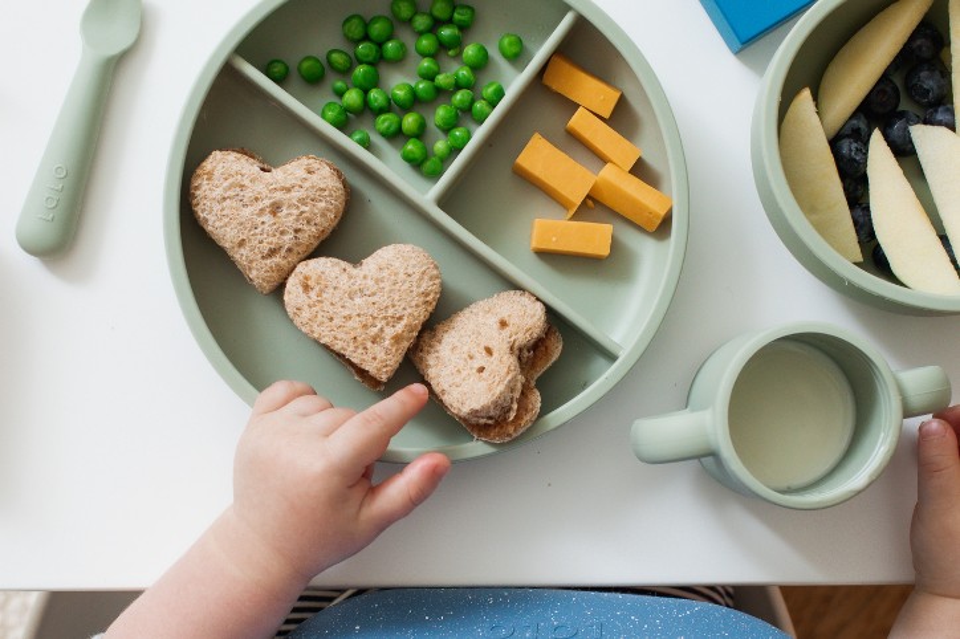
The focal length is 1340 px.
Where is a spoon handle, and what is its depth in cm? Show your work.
Pixel: (66, 161)
Endpoints: (37, 256), (98, 55)
Size in pixels = √((98 - 37)² + (256 - 55)²) = 210 px
Actual size ≈ 7.8 cm
Distance = focal length × actual size / size in pixels = 1340 × 7.8 / 210 = 49.8 cm
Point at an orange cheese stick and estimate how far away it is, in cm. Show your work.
Pixel: (554, 173)
Endpoints: (524, 149), (585, 196)
Size in pixels = √((585 - 524)² + (196 - 149)²) = 77 px
Actual size ≈ 2.9 cm
Distance = focal length × actual size / size in pixels = 1340 × 2.9 / 77 = 50.5 cm
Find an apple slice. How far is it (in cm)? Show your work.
Pixel: (816, 176)
Endpoints: (790, 102), (849, 260)
Size in pixels = √((849 - 790)² + (260 - 102)²) = 169 px
Actual size ≈ 6.1 cm
Distance = focal length × actual size / size in pixels = 1340 × 6.1 / 169 = 48.4 cm
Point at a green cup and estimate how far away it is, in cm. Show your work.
Pixel: (793, 415)
Endpoints: (631, 439), (950, 391)
Size in pixels = √((950 - 631)² + (439 - 391)²) = 323 px
Actual size ≈ 11.5 cm
Distance = focal length × actual size / size in pixels = 1340 × 11.5 / 323 = 47.7 cm
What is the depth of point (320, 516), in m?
0.47
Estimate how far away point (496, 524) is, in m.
0.50
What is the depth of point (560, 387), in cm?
50.7
